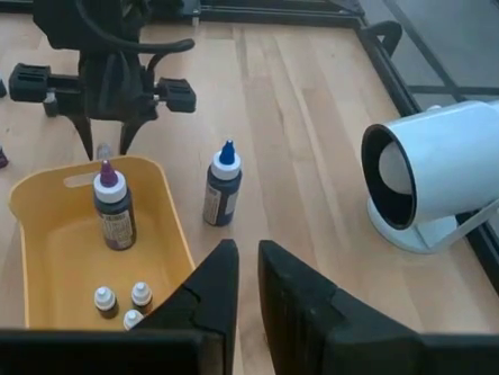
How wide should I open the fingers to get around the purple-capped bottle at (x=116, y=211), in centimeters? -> 3.3 cm
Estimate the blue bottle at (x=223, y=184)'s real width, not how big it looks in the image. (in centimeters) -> 3.2 cm
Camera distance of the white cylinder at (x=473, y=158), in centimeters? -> 31.2 cm
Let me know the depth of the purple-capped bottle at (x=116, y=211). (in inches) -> 13.2 in
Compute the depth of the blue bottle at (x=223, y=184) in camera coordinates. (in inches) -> 14.2 in
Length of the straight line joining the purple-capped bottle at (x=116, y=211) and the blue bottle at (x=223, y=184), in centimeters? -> 10.5 cm
